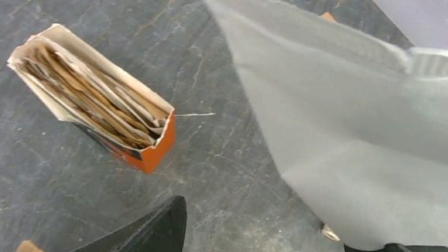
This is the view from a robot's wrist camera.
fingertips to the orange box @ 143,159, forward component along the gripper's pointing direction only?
12.9 cm
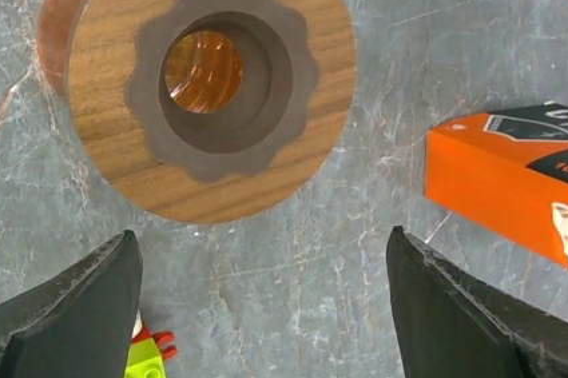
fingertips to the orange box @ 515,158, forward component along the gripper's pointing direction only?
15.3 cm
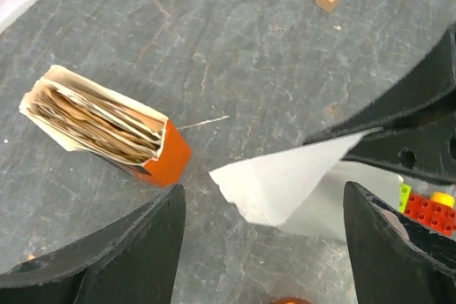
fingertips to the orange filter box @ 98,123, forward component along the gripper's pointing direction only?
17.2 cm
